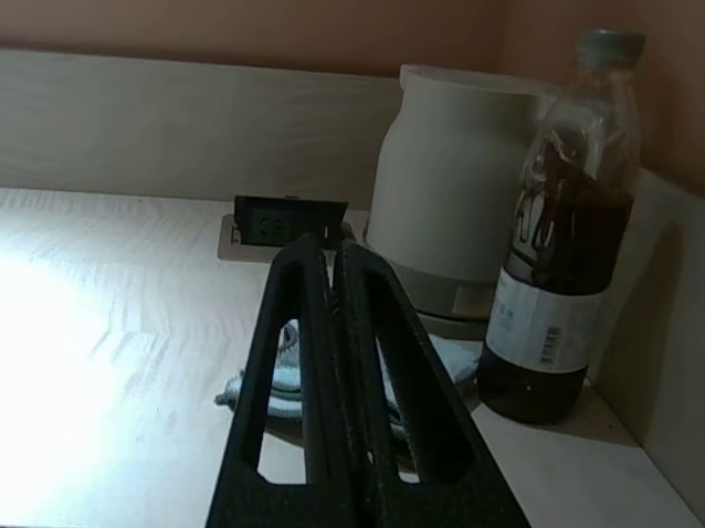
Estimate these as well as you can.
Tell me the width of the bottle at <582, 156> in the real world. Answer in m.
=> About 0.059 m across.
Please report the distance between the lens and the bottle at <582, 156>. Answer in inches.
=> The depth is 15.1 in.
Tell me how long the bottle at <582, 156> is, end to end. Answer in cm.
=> Approximately 23.1 cm.
